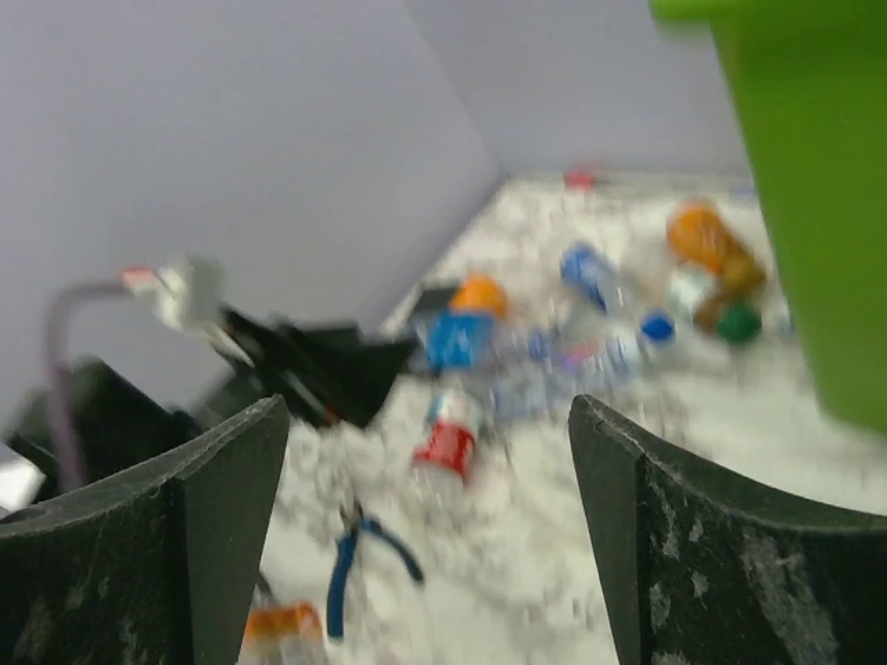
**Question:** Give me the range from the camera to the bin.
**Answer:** around 9.0 in

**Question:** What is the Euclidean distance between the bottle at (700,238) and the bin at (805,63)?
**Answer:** around 14.1 in

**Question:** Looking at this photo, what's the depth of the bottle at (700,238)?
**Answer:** around 22.4 in

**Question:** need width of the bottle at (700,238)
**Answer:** around 1.8 in

